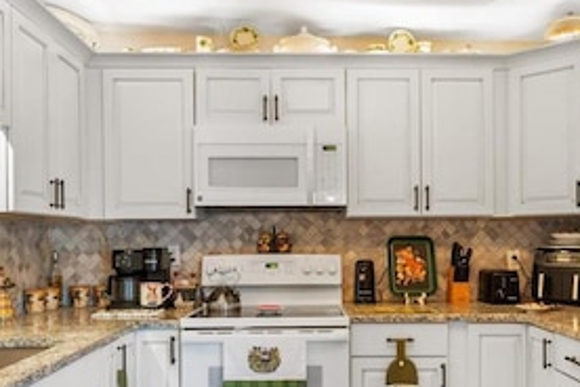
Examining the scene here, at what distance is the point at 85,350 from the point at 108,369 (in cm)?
35

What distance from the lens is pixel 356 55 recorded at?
3.30 metres

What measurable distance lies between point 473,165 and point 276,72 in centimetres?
121

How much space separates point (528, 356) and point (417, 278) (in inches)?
32.3

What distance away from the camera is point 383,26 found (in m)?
3.51

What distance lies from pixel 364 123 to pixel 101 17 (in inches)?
64.2

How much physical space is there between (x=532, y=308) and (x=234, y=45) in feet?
7.16

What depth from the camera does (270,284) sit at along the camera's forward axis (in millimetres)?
3275

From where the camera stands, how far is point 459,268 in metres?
3.30

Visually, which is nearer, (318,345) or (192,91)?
(318,345)

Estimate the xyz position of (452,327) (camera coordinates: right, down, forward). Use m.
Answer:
(0.82, 0.67, 2.81)

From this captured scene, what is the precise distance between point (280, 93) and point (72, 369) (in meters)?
1.85

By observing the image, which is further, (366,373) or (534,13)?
(534,13)

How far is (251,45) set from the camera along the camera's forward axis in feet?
11.3

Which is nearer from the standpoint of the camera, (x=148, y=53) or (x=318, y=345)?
(x=318, y=345)

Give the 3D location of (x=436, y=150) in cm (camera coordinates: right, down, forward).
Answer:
(83, -23, 326)

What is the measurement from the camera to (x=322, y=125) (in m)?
3.20

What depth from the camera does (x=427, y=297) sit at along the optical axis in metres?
3.38

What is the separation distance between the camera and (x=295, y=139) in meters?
3.15

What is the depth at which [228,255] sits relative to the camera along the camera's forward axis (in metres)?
3.33

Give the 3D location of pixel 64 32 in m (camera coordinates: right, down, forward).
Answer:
(-1.06, -0.75, 2.95)
